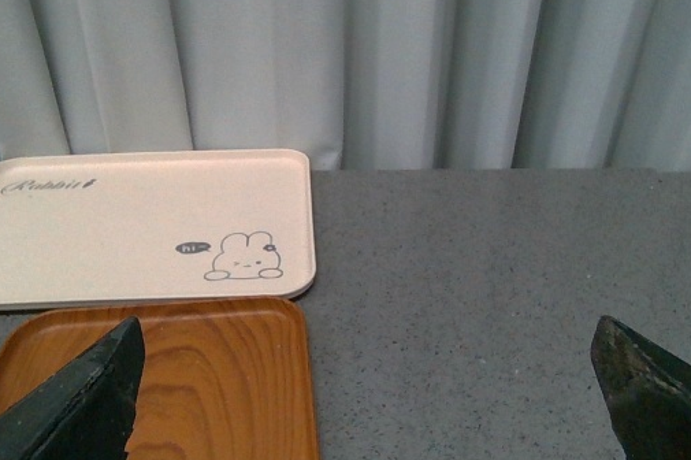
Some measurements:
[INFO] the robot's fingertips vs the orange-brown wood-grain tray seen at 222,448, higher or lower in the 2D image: higher
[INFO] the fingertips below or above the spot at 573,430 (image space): above
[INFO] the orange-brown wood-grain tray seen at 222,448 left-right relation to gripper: left
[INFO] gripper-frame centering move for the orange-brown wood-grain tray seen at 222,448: 6.4 centimeters left, then 22.2 centimeters down
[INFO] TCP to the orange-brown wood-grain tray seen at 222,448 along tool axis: 13.6 centimeters
